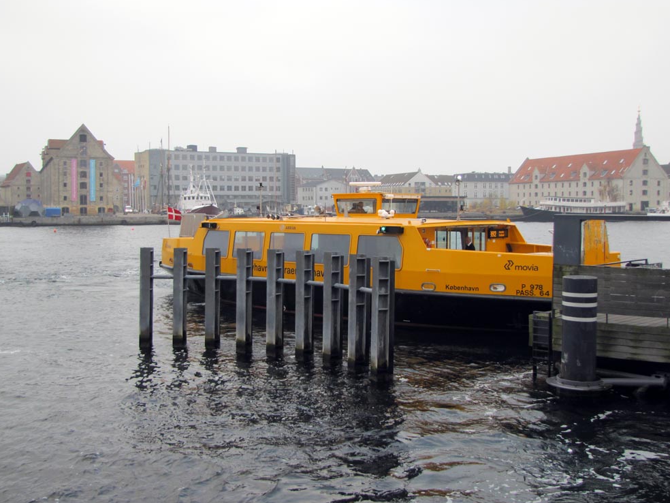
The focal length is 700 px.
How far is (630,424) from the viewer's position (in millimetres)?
10676

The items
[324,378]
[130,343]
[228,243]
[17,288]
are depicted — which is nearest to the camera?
[324,378]

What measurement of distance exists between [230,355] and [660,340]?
8851 millimetres

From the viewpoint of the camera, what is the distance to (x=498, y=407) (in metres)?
11.8

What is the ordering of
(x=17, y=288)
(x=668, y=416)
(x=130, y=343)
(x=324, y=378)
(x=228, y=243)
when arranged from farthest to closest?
(x=17, y=288)
(x=228, y=243)
(x=130, y=343)
(x=324, y=378)
(x=668, y=416)

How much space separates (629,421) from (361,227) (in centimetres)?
878

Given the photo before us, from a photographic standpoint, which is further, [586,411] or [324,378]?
[324,378]

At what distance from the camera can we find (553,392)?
1227cm

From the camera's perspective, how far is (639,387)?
38.2 ft

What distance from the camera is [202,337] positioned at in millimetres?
17684

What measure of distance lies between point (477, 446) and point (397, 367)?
4.54 metres

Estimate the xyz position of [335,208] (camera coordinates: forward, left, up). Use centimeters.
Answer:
(2095, -1, 130)

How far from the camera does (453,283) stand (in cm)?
1646

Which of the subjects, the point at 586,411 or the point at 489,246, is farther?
the point at 489,246

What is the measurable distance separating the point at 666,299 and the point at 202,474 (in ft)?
25.5

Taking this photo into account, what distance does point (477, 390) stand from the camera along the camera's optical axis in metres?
12.8

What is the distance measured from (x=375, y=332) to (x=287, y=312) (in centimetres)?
754

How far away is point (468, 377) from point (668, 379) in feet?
12.2

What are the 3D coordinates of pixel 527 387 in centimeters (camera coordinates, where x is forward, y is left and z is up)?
(1285, -354, -250)

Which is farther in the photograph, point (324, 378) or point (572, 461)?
point (324, 378)

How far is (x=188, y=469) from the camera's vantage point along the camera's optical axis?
30.9ft

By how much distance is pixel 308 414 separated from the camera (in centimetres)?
1151

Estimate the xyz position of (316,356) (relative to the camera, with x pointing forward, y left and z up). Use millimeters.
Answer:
(15281, 410, -2305)
